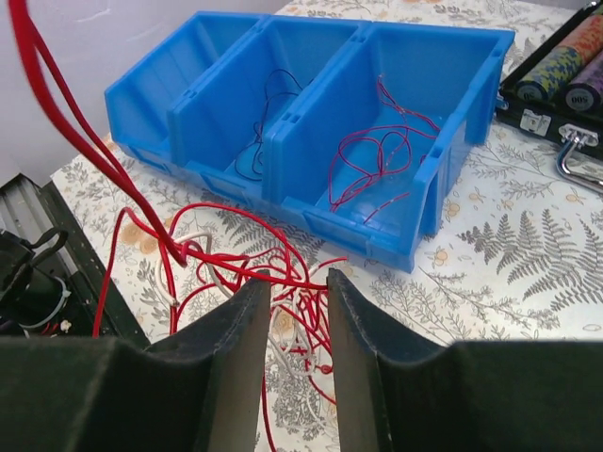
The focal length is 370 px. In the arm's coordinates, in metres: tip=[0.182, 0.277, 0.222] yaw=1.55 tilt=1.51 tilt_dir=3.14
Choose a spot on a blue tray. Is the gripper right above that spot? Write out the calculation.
Blue tray: at (187, 108)
Spot straight below the gripper: (366, 395)
Error right in the picture ≈ -0.163 m
Error up in the picture ≈ 0.292 m
Picture right, in the arm's axes = (cos(yaw), sin(yaw)) = (cos(1.55), sin(1.55)) = (0.021, 1.000)
Picture up, in the arm's axes = (-sin(yaw), cos(yaw)) = (-1.000, 0.021)
Move = error right × picture right + error up × picture up = -0.163 × (0.021, 1.000) + 0.292 × (-1.000, 0.021) = (-0.295, -0.157) m
Target = tip + move = (0.182, 0.277) + (-0.295, -0.157) = (-0.113, 0.120) m
Length of the move = √((-0.295)² + (-0.157)²) = 0.334 m
Lined up (within 0.02 m)? 0.334 ≥ 0.02, so no
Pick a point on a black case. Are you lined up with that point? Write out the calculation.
Black case: at (539, 118)
Spot straight below the gripper: (366, 395)
Error right in the picture ≈ 0.210 m
Error up in the picture ≈ 0.249 m
Picture right, in the arm's axes = (cos(yaw), sin(yaw)) = (cos(1.55), sin(1.55)) = (0.021, 1.000)
Picture up, in the arm's axes = (-sin(yaw), cos(yaw)) = (-1.000, 0.021)
Move = error right × picture right + error up × picture up = 0.210 × (0.021, 1.000) + 0.249 × (-1.000, 0.021) = (-0.245, 0.215) m
Target = tip + move = (0.182, 0.277) + (-0.245, 0.215) = (-0.063, 0.492) m
Length of the move = √((-0.245)² + 0.215²) = 0.326 m
Lined up (within 0.02 m)? 0.326 ≥ 0.02, so no
